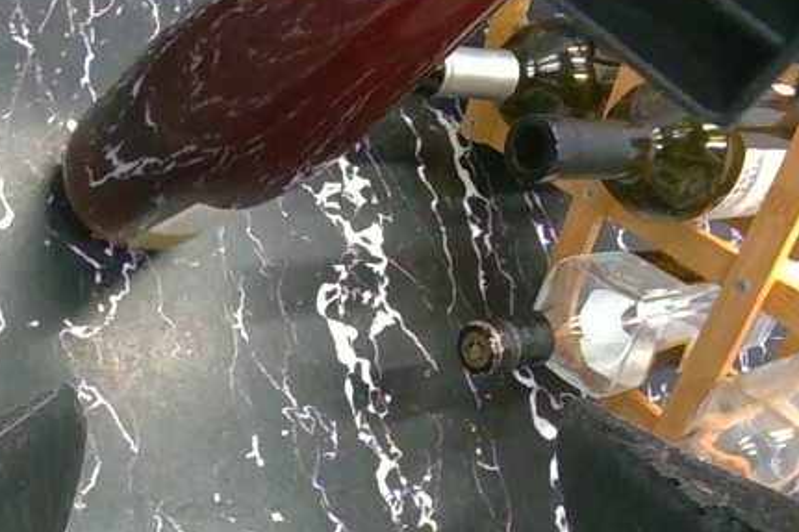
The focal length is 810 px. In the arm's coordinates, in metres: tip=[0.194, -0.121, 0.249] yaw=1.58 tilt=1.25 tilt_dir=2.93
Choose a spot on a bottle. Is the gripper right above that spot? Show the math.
Bottle: at (262, 86)
Going straight down, the gripper lands at: (4, 487)
Error right in the picture ≈ 0.024 m
Error up in the picture ≈ 0.113 m
Picture right, in the arm's axes = (cos(yaw), sin(yaw)) = (cos(1.58), sin(1.58)) = (-0.009, 1.000)
Picture up, in the arm's axes = (-sin(yaw), cos(yaw)) = (-1.000, -0.009)
Move = error right × picture right + error up × picture up = 0.024 × (-0.009, 1.000) + 0.113 × (-1.000, -0.009) = (-0.113, 0.023) m
Target = tip + move = (0.194, -0.121) + (-0.113, 0.023) = (0.081, -0.098) m
Distance to move = √((-0.113)² + 0.023²) = 0.115 m
Lined up (within 0.02 m)? 0.115 ≥ 0.02, so no
